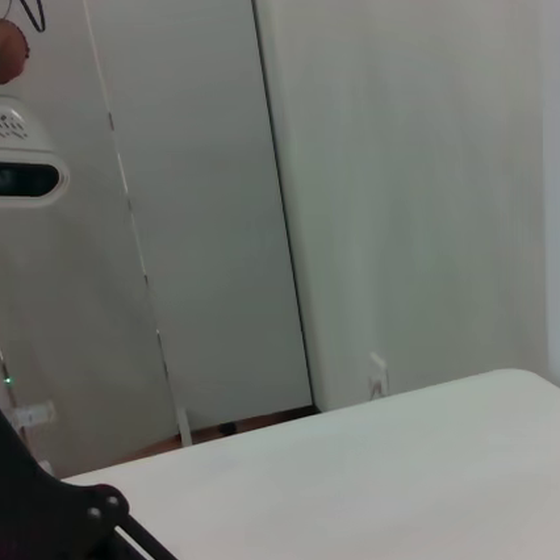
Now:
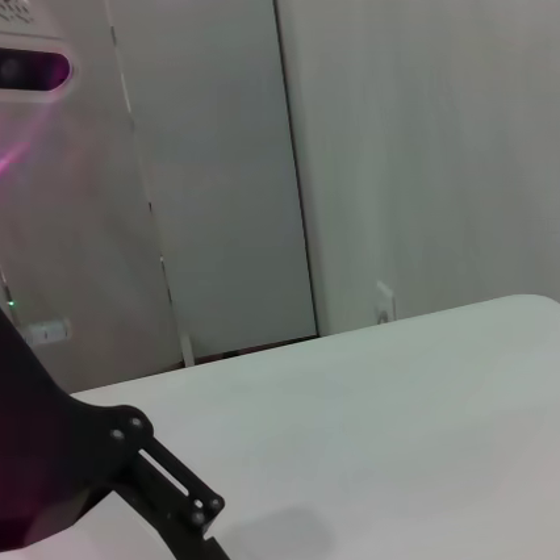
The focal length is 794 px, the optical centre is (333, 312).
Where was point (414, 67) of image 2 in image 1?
[399, 148]
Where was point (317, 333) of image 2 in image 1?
[313, 403]
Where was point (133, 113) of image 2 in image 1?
[130, 193]
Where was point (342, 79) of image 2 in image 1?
[331, 158]
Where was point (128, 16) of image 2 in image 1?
[125, 102]
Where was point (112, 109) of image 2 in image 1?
[110, 190]
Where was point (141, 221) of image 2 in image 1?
[137, 297]
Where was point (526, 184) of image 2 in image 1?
[509, 259]
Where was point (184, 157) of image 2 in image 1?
[180, 234]
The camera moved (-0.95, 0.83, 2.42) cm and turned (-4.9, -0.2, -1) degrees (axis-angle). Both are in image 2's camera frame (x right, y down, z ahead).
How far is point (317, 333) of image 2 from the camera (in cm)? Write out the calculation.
Same point in image 1: (313, 403)
Lens distortion: small
Without the rotation = (313, 403) rotated by (4.9, 0.2, 1) degrees = (315, 334)
Parallax in x = 315 - 317 = -2 px, too small to triangulate
Depth by eye ≈ 239.0 cm
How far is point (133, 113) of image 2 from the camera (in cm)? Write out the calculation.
Same point in image 1: (130, 193)
Lens distortion: small
Without the rotation = (130, 193) rotated by (4.9, 0.2, 1) degrees = (132, 119)
Parallax in y = 119 - 113 = 6 px, too small to triangulate
Depth by eye ≈ 200.3 cm
